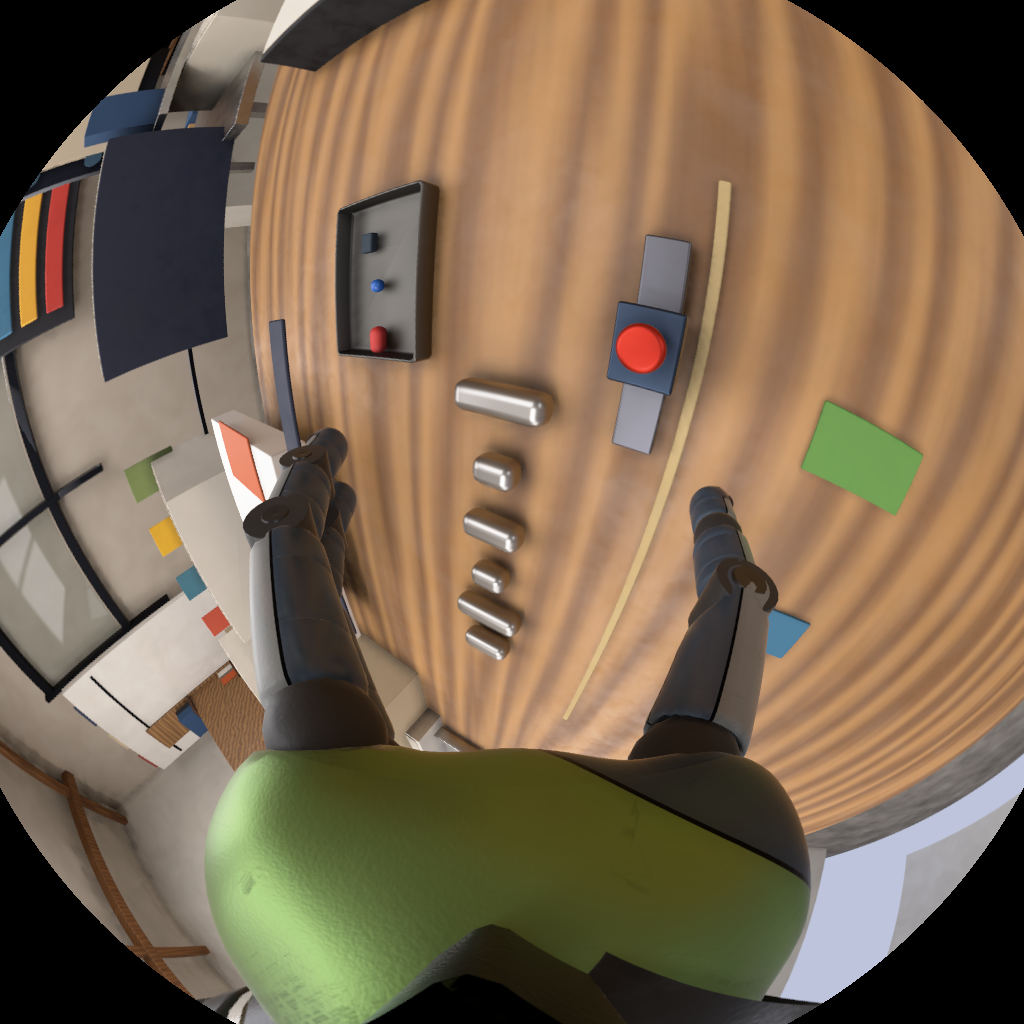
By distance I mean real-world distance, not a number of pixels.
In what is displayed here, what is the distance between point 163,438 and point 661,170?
2958mm

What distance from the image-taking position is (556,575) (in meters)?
0.324

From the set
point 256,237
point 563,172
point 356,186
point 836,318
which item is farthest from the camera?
point 256,237

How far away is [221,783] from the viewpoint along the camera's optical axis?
182.4 centimetres

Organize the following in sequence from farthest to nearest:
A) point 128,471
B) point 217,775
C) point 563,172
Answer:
point 217,775, point 128,471, point 563,172

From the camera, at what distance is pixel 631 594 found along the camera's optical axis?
28.8 centimetres

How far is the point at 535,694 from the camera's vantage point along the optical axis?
0.454 m

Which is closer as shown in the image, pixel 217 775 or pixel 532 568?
pixel 532 568

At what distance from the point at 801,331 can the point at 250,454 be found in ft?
1.815

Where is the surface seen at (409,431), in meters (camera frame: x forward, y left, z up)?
(0.336, 0.103, 0.081)

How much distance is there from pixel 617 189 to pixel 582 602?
1.108 feet

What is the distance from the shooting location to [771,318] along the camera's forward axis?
0.142 m

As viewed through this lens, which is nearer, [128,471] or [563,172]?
[563,172]

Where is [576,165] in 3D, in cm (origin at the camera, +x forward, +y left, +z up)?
(14.6, -4.2, 22.7)

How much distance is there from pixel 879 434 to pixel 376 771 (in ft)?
0.890

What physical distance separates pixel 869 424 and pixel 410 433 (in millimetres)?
383

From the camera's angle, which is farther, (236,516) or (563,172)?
(236,516)

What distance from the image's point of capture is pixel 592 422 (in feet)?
0.779

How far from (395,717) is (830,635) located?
0.745 meters

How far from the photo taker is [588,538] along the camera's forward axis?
0.937 feet

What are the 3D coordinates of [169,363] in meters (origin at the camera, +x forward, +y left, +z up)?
(1.416, 2.345, 1.017)

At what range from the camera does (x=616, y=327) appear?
0.164m

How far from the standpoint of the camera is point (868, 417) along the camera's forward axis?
12.9cm
